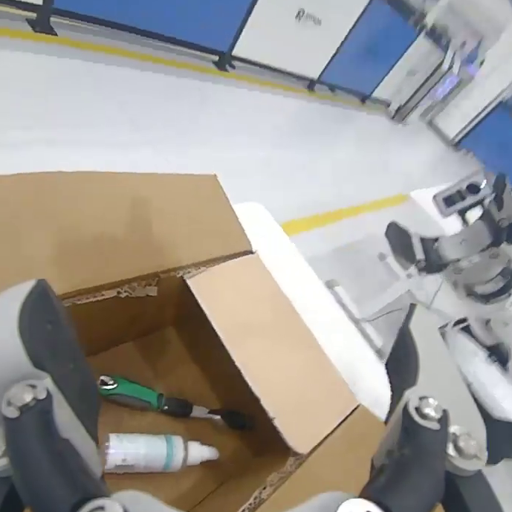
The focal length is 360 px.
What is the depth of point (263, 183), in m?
2.229
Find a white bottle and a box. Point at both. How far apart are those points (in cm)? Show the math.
White bottle: at (129, 452), depth ≈ 36.9 cm
Box: at (152, 264), depth ≈ 36.8 cm
Difference across the image ≈ 19.9 cm
Depth difference = 36.9 − 36.8 = 0.1 cm
Total distance = √(difference across the image² + depth difference²) = √(19.9² + 0.1²) = 19.9 cm
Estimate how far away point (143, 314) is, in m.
0.423
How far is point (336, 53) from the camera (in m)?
3.491
